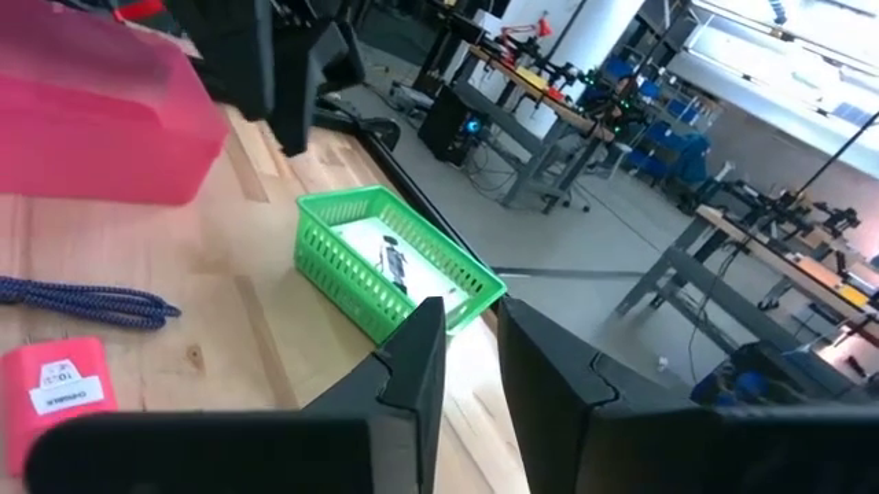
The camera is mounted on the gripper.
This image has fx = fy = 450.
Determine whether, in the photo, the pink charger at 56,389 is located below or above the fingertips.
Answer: below
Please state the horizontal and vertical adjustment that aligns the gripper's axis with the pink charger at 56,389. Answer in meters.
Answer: left by 0.16, then down by 0.06
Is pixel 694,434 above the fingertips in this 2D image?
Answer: no
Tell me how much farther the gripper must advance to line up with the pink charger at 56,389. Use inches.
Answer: 2
